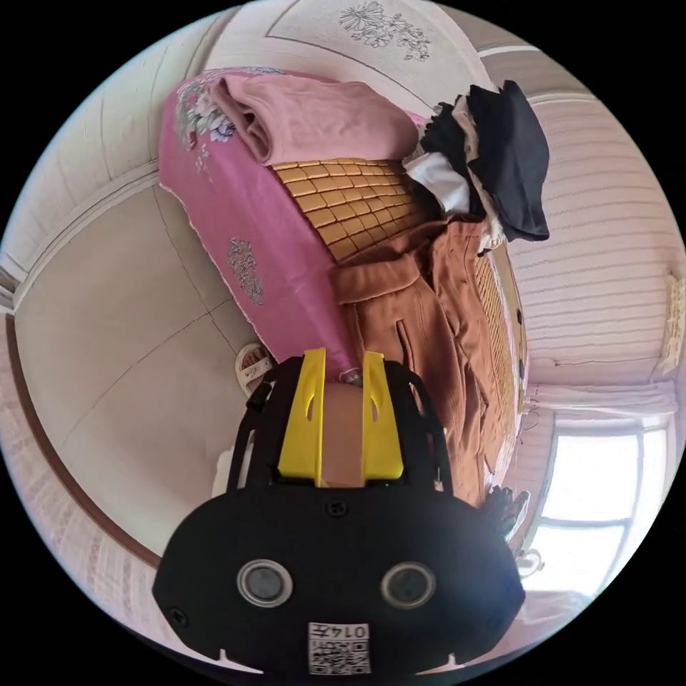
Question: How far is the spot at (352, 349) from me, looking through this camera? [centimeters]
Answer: 23.1

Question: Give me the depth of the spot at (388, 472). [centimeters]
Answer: 6.0

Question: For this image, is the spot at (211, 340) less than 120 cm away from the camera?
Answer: Yes.

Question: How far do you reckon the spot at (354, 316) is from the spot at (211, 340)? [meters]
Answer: 0.518

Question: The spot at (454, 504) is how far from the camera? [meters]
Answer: 0.045

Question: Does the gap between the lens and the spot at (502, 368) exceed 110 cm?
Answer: No.

